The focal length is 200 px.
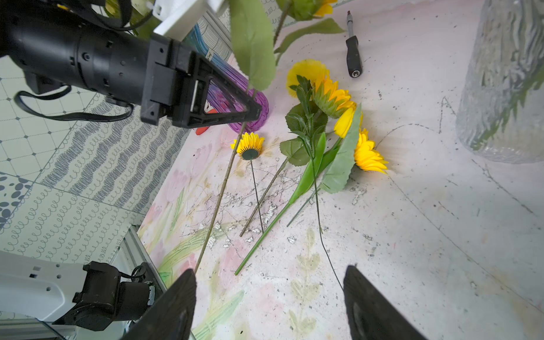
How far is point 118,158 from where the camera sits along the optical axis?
0.593 m

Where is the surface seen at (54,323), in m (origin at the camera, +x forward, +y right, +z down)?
(0.296, -0.332, 0.218)

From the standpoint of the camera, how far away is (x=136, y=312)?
1.272 feet

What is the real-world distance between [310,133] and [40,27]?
0.940 feet

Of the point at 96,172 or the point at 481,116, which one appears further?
the point at 96,172

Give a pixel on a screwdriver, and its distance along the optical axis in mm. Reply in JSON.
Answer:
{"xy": [353, 55], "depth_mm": 344}

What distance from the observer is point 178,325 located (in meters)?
0.079

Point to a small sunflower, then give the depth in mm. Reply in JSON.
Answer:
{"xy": [248, 147], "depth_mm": 392}

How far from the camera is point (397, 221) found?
232 millimetres

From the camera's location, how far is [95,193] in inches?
22.44

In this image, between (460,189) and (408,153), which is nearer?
(460,189)

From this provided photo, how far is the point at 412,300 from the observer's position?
0.199 metres

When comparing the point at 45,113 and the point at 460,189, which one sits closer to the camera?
the point at 460,189

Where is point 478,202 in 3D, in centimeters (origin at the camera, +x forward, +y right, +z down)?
(20.0, 20.4, 3.0)

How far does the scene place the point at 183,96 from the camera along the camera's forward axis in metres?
0.175

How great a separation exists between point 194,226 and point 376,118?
416 mm

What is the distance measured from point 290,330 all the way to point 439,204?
0.222m

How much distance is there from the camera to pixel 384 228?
0.778 ft

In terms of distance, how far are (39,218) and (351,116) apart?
2.532ft

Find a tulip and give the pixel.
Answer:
(345, 122)
